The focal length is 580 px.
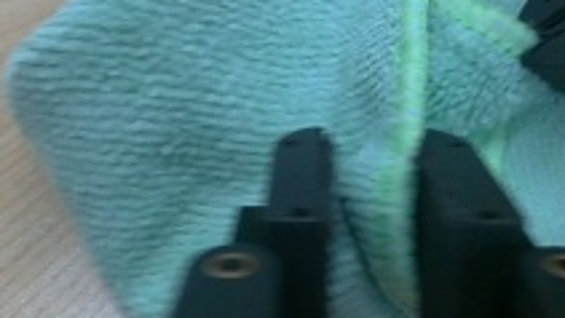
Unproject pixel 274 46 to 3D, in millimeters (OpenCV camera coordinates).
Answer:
(-1, -20, 107)

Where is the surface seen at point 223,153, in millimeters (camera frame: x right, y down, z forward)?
(-10, -1, 101)

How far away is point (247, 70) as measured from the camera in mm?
105

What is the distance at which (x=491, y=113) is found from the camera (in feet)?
0.356

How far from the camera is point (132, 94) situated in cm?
9.7

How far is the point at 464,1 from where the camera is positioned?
0.109m

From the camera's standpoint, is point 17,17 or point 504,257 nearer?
point 504,257

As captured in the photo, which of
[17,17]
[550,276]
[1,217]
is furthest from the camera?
[17,17]

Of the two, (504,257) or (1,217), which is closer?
(504,257)

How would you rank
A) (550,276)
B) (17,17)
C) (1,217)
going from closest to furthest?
1. (550,276)
2. (1,217)
3. (17,17)

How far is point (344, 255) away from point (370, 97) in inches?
1.09

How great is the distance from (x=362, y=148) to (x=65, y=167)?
0.049 meters

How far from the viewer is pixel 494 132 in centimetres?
12.5

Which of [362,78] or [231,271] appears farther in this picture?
[362,78]

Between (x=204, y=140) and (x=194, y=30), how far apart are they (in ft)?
0.062

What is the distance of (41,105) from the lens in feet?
0.312

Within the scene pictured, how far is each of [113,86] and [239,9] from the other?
2.6cm

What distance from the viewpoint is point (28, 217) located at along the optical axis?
5.12 inches

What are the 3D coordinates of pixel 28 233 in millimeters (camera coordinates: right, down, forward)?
(-54, 16, 128)

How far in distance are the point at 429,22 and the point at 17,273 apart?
0.097 meters

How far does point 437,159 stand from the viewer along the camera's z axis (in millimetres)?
88

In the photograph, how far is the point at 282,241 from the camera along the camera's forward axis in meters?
0.075
